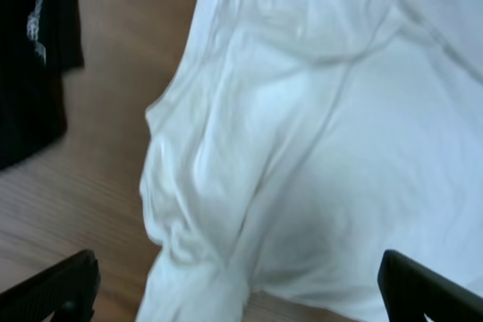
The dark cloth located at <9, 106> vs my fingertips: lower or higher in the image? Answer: higher
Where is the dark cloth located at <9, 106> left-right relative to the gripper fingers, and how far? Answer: 18.9 centimeters to the left
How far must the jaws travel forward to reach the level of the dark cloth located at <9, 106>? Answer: 15.9 centimeters
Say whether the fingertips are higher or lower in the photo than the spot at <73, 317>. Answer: higher
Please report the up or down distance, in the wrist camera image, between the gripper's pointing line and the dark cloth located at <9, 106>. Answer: 0.9 centimeters up
